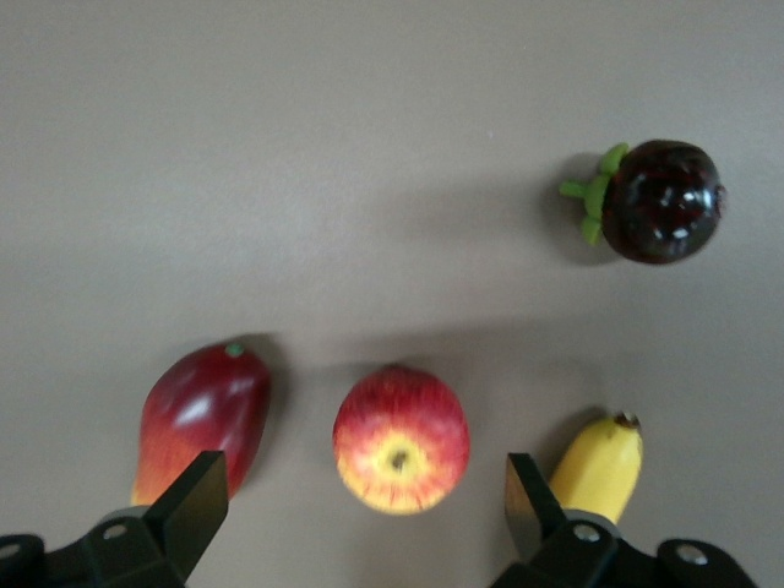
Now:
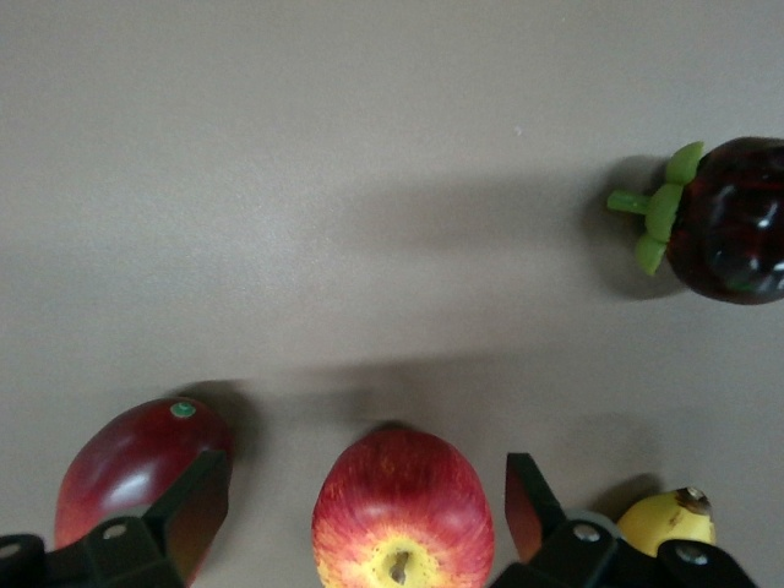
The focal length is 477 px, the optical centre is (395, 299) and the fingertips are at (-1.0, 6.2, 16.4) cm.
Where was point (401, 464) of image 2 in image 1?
[399, 386]
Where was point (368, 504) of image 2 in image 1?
[375, 414]
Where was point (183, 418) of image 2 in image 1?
[234, 356]
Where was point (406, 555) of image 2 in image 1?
[403, 455]
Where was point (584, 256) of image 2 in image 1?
[543, 232]
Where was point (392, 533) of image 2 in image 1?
[392, 434]
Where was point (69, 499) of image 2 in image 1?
[150, 417]
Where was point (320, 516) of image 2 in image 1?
[340, 423]
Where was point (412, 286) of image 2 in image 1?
[409, 257]
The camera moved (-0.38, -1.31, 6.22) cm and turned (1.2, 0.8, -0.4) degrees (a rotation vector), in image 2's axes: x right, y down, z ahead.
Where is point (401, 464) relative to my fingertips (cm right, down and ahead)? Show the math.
In image 1: (399, 386)
Lens distortion: small
With the camera's turn undone = (399, 386) rotated by (-1.2, -0.8, 0.4) degrees = (392, 396)
Disparity in y = 396 - 464 = -68 px
Pixels from centre = 396 - 299 = 97 px
Depth = (focal length × move down - pixels from centre × move ahead) / disparity = (477 × (-1.31) - 97 × 6.22) / (-68) = (-624.87 - 603.34) / (-68) = -1228.21 / (-68) = 18.1 cm
Right of the camera = (x - centre x) × depth / focal length = (401 - 395) × 18.1 / 477 = 0.2 cm
Down from the camera = (y - centre y) × depth / focal length = (464 - 299) × 18.1 / 477 = 6.3 cm
From the fingertips = (right, down, depth) - fingertips = (0.2, 6.3, 18.1) - (-1.0, 6.2, 16.4) = (1.2, 0.1, 1.7) cm
Between the fingers? no
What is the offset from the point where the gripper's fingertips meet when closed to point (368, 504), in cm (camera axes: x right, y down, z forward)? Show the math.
In image 1: (375, 414)
Lens distortion: small
With the camera's turn undone = (375, 414) rotated by (-1.2, -0.8, 0.4) degrees = (367, 425)
Disparity in y = 425 - 504 = -79 px
Pixels from centre = 425 - 299 = 126 px
Depth = (focal length × move down - pixels from centre × move ahead) / disparity = (477 × (-1.31) - 126 × 6.22) / (-79) = (-624.87 - 783.72) / (-79) = -1408.59 / (-79) = 17.8 cm
Right of the camera = (x - centre x) × depth / focal length = (368 - 395) × 17.8 / 477 = -1.0 cm
Down from the camera = (y - centre y) × depth / focal length = (504 - 299) × 17.8 / 477 = 7.6 cm
From the fingertips = (right, down, depth) - fingertips = (-1.0, 7.6, 17.8) - (-1.0, 6.2, 16.4) = (0.0, 1.4, 1.4) cm
Between the fingers? maybe
